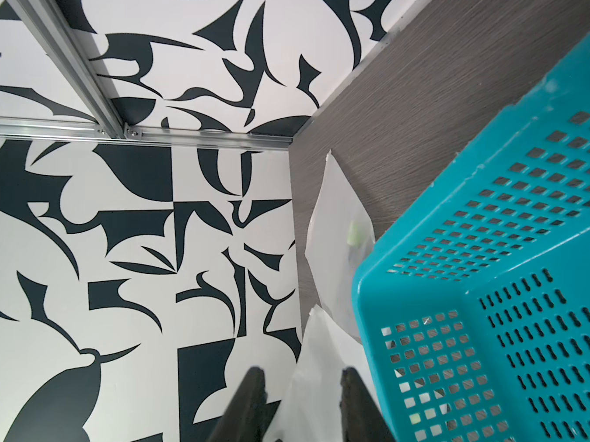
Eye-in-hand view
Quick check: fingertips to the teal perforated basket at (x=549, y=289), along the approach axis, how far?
11.0 cm
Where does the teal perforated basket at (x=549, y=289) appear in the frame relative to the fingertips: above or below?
above
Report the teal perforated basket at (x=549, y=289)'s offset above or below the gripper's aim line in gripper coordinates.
down: 5.8 cm
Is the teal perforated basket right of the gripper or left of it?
right
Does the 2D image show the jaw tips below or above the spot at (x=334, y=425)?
above
